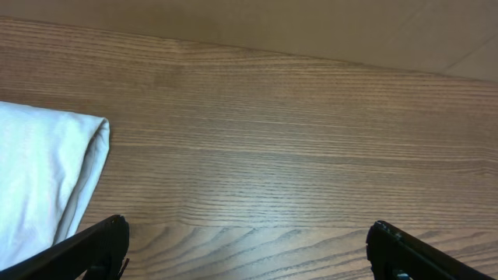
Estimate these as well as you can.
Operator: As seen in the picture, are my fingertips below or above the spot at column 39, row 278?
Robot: above
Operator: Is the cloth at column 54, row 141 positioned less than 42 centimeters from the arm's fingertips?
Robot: yes
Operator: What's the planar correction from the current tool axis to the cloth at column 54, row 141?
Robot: 18.1 centimeters left and 3.0 centimeters down
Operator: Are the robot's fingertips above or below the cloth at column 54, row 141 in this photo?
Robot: below
